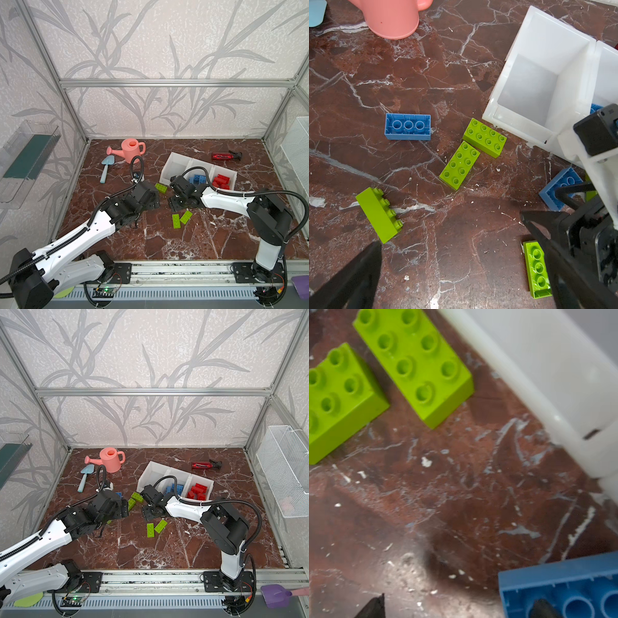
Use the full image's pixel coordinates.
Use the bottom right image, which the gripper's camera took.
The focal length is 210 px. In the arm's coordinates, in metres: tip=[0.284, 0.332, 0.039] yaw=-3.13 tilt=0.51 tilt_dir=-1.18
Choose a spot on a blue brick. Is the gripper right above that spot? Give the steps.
Blue brick: at (582, 606)
Where the gripper would land: (462, 580)
Error right in the image ≈ 0.058 m
Error up in the image ≈ -0.001 m
Image right, in the arm's axes = (cos(yaw), sin(yaw)) = (cos(-3.13), sin(-3.13)) = (-1.000, -0.012)
Image up, in the arm's axes = (-sin(yaw), cos(yaw)) = (0.012, -1.000)
Move = error right × image right + error up × image up = 0.058 × (-1.000, -0.012) + (-0.001) × (0.012, -1.000) = (-0.058, 0.000) m
New position = tip + move = (0.284, 0.332) + (-0.058, 0.000) = (0.226, 0.332) m
Distance to move = √((-0.058)² + 0.000²) = 0.058 m
Lined up (within 0.02 m)? 0.058 ≥ 0.02, so no
